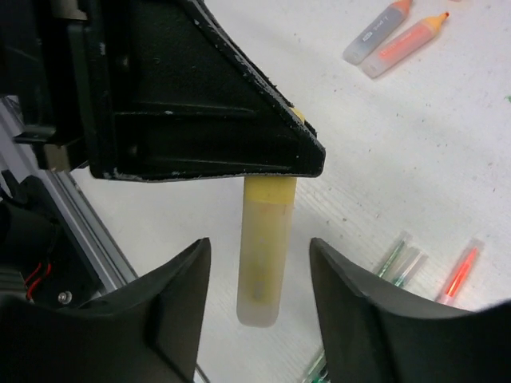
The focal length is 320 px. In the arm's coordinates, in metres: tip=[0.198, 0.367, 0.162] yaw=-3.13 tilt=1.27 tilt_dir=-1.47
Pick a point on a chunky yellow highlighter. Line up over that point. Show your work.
Chunky yellow highlighter: at (268, 195)
Where the gripper would land: (258, 234)
Gap right in the image ≈ 0.008 m
Gap up in the image ≈ 0.014 m
Image right, in the arm's axes = (cos(yaw), sin(yaw)) = (cos(-3.13), sin(-3.13)) = (-1.000, -0.012)
Image up, in the arm's axes = (-sin(yaw), cos(yaw)) = (0.012, -1.000)
Move = gap right × image right + gap up × image up = 0.008 × (-1.000, -0.012) + 0.014 × (0.012, -1.000) = (-0.008, -0.014) m
Target = tip + move = (0.198, 0.367) + (-0.008, -0.014) = (0.190, 0.353) m
Distance to move = √((-0.008)² + (-0.014)²) = 0.016 m
Lined up already (within 0.02 m)? 0.016 < 0.02, so yes
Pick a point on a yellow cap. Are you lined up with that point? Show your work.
Yellow cap: at (435, 21)
Where the gripper would land: (258, 234)
Gap right in the image ≈ 0.149 m
Gap up in the image ≈ 0.249 m
Image right, in the arm's axes = (cos(yaw), sin(yaw)) = (cos(-3.13), sin(-3.13)) = (-1.000, -0.012)
Image up, in the arm's axes = (-sin(yaw), cos(yaw)) = (0.012, -1.000)
Move = gap right × image right + gap up × image up = 0.149 × (-1.000, -0.012) + 0.249 × (0.012, -1.000) = (-0.146, -0.251) m
Target = tip + move = (0.198, 0.367) + (-0.146, -0.251) = (0.052, 0.116) m
Distance to move = √((-0.146)² + (-0.251)²) = 0.290 m
Lined up (within 0.02 m)? 0.290 ≥ 0.02, so no
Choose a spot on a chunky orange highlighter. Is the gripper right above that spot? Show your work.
Chunky orange highlighter: at (417, 35)
Where the gripper would land: (258, 234)
Gap right in the image ≈ 0.130 m
Gap up in the image ≈ 0.236 m
Image right, in the arm's axes = (cos(yaw), sin(yaw)) = (cos(-3.13), sin(-3.13)) = (-1.000, -0.012)
Image up, in the arm's axes = (-sin(yaw), cos(yaw)) = (0.012, -1.000)
Move = gap right × image right + gap up × image up = 0.130 × (-1.000, -0.012) + 0.236 × (0.012, -1.000) = (-0.127, -0.238) m
Target = tip + move = (0.198, 0.367) + (-0.127, -0.238) = (0.071, 0.129) m
Distance to move = √((-0.127)² + (-0.238)²) = 0.270 m
Lined up (within 0.02 m)? 0.270 ≥ 0.02, so no
